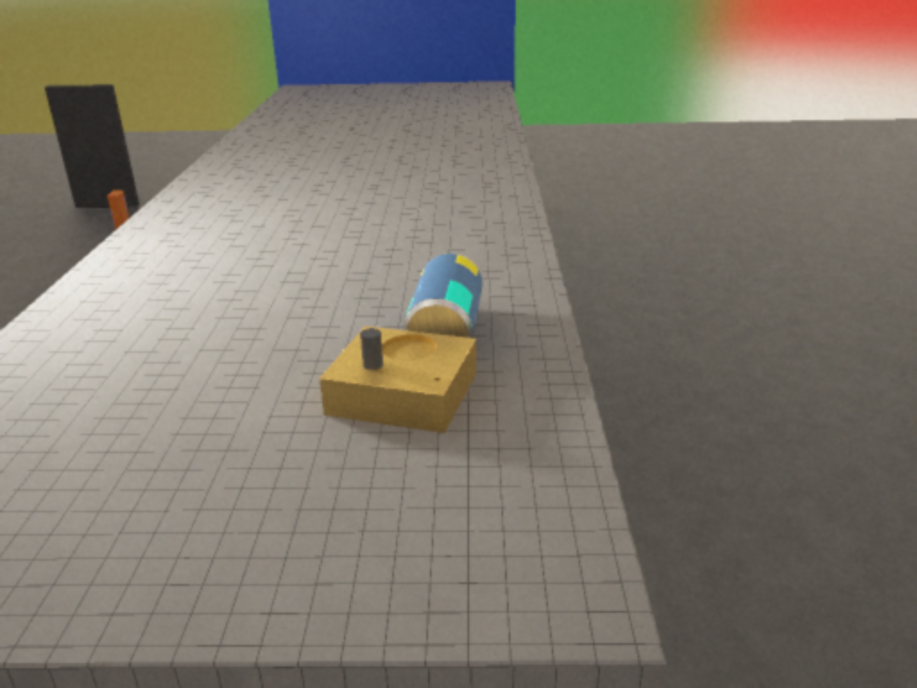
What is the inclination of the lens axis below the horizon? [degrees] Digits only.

28

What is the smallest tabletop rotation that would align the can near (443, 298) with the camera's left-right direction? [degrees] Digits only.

84

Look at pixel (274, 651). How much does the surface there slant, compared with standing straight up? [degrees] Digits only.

90

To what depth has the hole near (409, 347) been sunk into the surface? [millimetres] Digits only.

6

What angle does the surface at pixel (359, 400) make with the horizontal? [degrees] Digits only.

90

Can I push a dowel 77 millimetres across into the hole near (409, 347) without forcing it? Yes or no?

No.

